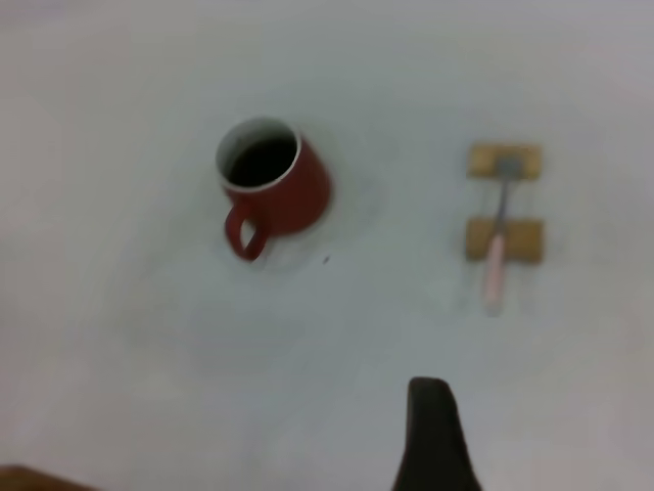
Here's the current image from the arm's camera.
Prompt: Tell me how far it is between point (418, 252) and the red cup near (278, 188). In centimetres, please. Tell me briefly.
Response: roughly 13.3 cm

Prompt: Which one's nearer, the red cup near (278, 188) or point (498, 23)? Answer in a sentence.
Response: The red cup near (278, 188) is closer.

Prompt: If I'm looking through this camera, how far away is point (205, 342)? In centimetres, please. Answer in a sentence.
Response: It's about 55.5 cm away.

